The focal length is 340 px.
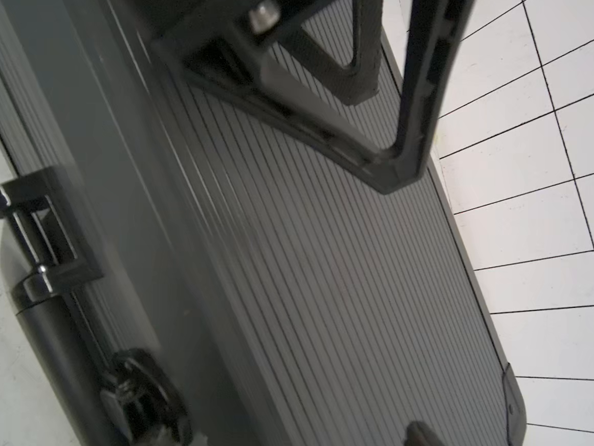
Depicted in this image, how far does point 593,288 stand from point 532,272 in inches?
2.29

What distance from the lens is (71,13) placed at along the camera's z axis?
8.7 cm

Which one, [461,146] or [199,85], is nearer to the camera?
[199,85]

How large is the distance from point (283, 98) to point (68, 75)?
0.180 feet

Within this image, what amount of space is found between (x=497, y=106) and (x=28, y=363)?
20.71 inches

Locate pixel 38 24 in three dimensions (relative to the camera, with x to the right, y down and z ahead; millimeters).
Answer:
(-64, -46, 87)

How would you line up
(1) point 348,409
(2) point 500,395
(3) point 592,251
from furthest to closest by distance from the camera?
(3) point 592,251
(2) point 500,395
(1) point 348,409

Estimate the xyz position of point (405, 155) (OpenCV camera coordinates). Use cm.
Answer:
(3.4, -1.9, 11.1)

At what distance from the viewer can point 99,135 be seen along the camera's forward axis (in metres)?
0.088

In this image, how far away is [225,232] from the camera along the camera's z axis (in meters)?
0.104

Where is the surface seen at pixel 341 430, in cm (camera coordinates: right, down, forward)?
(1.5, 6.9, 11.8)

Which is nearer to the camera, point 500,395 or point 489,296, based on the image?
point 500,395

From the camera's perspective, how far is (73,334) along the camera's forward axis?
114mm

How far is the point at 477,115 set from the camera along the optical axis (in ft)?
1.552

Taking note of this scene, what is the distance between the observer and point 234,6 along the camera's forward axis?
6.5 cm

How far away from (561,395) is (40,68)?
0.547 meters

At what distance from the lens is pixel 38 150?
10.8cm

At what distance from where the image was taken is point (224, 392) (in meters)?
0.092

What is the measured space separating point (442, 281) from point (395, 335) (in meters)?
0.065

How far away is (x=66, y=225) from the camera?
0.104m

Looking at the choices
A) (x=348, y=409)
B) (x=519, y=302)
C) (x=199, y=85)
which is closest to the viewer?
(x=199, y=85)

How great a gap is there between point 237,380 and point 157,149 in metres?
0.063

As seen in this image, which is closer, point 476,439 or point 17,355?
point 17,355
